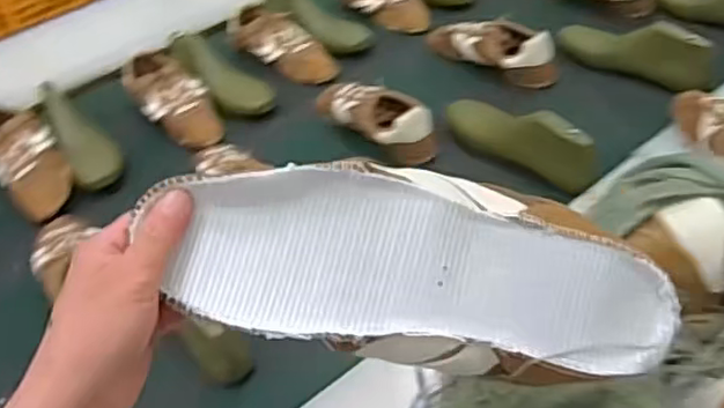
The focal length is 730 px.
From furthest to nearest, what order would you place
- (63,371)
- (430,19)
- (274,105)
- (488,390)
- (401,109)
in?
1. (430,19)
2. (274,105)
3. (401,109)
4. (488,390)
5. (63,371)

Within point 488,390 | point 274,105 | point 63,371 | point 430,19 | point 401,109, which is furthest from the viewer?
point 430,19

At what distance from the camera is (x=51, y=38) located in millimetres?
1377

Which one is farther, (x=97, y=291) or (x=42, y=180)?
(x=42, y=180)

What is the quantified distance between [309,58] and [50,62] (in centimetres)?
48.0

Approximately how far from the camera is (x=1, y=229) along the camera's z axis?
1.061 metres

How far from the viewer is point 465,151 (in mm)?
1082

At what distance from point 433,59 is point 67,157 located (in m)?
0.649

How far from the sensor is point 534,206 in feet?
1.249

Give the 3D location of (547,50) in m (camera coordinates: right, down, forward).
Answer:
(0.302, -0.250, 1.184)

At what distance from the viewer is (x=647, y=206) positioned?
0.560 metres

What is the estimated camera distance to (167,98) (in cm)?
122.3

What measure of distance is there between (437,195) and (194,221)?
0.124 metres

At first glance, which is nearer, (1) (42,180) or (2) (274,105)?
(1) (42,180)

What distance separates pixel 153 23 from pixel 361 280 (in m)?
1.198

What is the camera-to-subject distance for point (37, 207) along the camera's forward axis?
3.559 feet

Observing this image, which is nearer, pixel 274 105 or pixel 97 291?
pixel 97 291

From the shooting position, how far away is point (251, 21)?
1.358 metres

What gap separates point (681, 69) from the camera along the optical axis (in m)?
1.113

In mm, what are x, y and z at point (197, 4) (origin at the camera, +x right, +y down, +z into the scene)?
(-336, -408, 1489)

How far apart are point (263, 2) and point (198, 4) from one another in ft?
0.572

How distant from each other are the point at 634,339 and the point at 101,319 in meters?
0.260

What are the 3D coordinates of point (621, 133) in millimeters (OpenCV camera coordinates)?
(377, -102, 1058)
